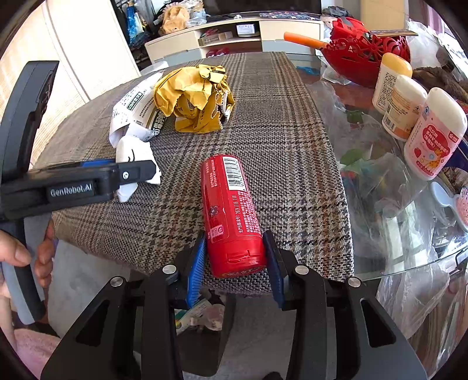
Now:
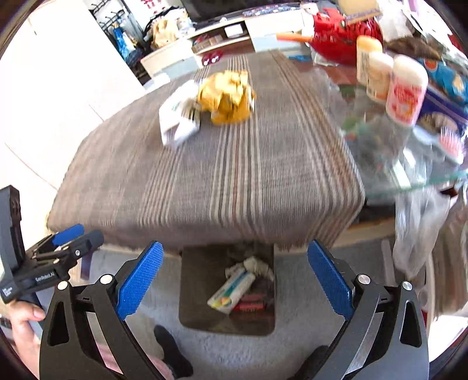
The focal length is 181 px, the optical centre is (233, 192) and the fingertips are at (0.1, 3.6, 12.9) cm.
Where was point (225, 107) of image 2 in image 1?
[185, 111]
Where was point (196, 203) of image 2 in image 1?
[127, 237]
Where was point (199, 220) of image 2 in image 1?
[125, 260]
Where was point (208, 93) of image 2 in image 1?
[164, 90]
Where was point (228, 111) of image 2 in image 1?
[191, 117]
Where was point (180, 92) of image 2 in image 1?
[143, 84]
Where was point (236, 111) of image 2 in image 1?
[201, 119]
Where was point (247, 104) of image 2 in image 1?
[217, 112]
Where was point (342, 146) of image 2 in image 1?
[339, 197]
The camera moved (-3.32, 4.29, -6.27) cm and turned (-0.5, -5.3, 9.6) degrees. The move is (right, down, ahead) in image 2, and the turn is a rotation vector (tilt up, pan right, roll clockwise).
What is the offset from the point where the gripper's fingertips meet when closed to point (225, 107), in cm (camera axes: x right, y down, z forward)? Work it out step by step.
Same point in image 1: (185, 111)
Lens distortion: too large to triangulate
Depth ≈ 23.0 cm
Right of the camera ≈ -1.1 cm
Down from the camera ≈ -11.8 cm
Offset = (right, down, depth) - fingertips = (-1.1, -11.8, 23.0) - (0.1, 3.6, 12.9) = (-1.2, -15.4, 10.1) cm
Between the fingers? no
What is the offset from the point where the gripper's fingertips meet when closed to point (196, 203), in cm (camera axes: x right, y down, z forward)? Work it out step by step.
Same point in image 1: (127, 237)
Lens distortion: too large to triangulate
Depth ≈ 21.5 cm
Right of the camera = (x - centre x) * depth / focal length = (196 - 233) * 21.5 / 181 = -4.4 cm
Down from the camera = (y - centre y) * depth / focal length = (203 - 192) * 21.5 / 181 = 1.3 cm
Offset = (right, down, depth) - fingertips = (-4.4, 1.3, 21.5) - (0.1, 3.6, 12.9) = (-4.5, -2.3, 8.6) cm
Between the fingers? no
